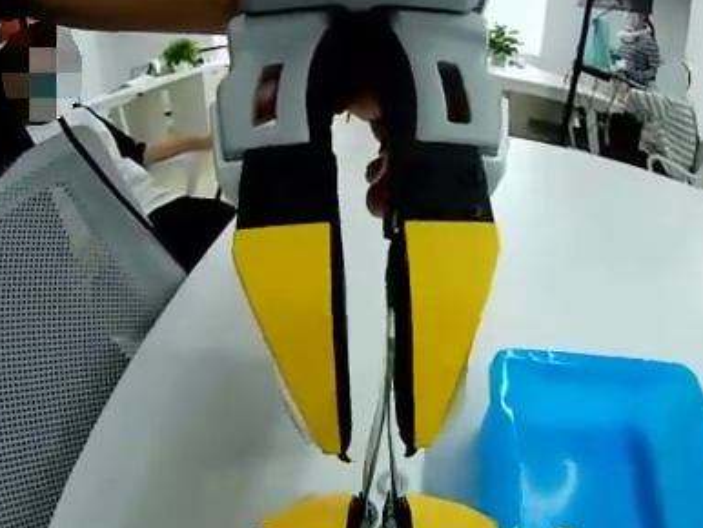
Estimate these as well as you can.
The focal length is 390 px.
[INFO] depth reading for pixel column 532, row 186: 45.3 cm
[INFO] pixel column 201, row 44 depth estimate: 360.1 cm
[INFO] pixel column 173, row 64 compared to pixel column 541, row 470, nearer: pixel column 541, row 470
